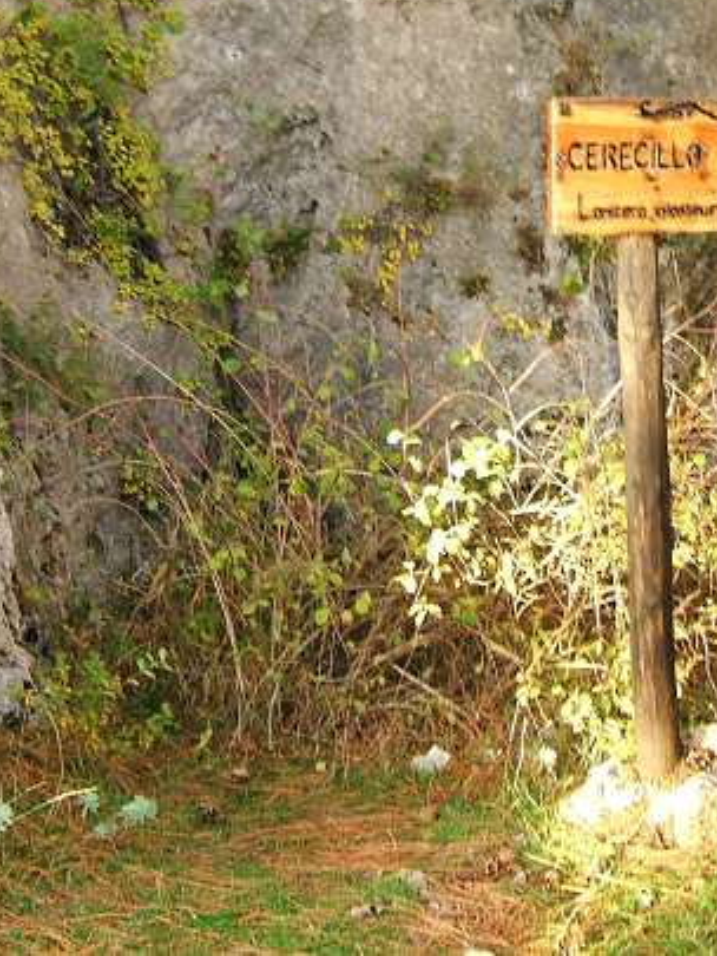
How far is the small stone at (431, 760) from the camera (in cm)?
500.0
